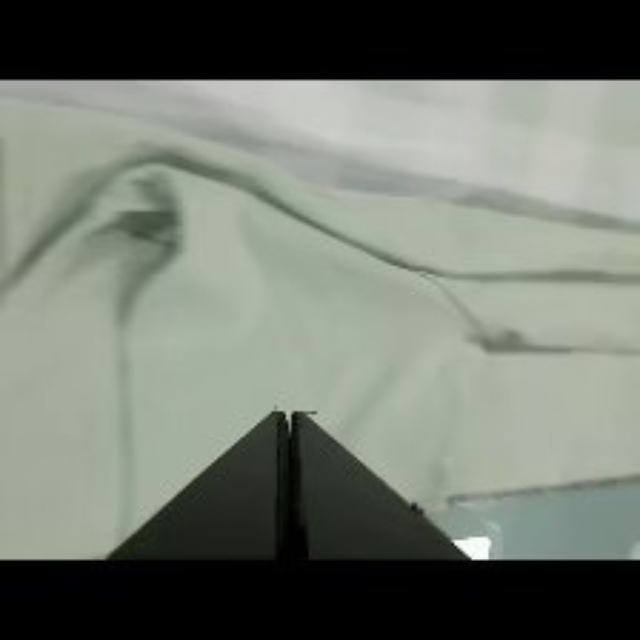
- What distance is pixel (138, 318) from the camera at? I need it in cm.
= 28.6
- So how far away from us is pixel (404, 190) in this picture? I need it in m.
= 0.328
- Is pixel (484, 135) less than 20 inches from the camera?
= yes
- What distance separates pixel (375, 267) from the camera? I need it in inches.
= 13.1
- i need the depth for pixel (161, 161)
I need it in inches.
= 10.9
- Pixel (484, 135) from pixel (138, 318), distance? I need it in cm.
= 19.2
